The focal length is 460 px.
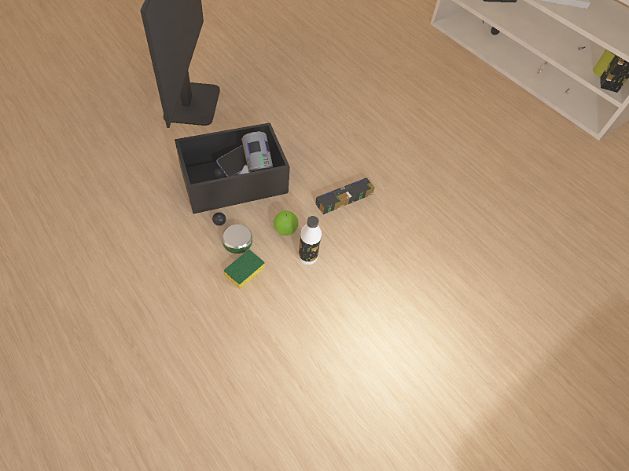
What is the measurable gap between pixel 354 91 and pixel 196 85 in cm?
59.5

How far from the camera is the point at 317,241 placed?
1.228 meters

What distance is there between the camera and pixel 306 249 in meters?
1.252

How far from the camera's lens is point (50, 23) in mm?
1865

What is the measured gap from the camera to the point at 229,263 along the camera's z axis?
4.243 feet

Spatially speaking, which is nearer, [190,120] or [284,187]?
[284,187]

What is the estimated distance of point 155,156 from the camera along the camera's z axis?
4.922 feet

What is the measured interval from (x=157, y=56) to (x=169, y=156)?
0.370 m

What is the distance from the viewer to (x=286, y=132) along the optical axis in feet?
5.319

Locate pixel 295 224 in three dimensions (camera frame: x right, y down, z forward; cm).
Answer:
(-5.6, -3.1, 132.7)

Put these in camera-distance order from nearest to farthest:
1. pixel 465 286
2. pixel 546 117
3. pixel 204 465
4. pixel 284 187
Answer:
pixel 204 465 → pixel 465 286 → pixel 284 187 → pixel 546 117

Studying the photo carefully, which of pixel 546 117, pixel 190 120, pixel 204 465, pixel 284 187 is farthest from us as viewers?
pixel 546 117

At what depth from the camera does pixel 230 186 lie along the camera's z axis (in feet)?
4.398

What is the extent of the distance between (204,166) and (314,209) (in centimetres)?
39.0

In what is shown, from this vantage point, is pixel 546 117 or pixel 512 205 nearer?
pixel 512 205

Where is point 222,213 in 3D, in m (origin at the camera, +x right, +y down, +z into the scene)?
(-0.271, -0.066, 1.351)

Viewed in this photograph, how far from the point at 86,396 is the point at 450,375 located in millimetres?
873

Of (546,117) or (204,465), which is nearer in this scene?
(204,465)

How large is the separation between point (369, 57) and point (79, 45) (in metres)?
1.158

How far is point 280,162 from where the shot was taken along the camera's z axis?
142.1 centimetres

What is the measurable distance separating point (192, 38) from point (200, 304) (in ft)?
3.038

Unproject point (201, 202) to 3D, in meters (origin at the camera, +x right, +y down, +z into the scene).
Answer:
(-0.332, -0.096, 1.354)

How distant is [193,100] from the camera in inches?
65.27
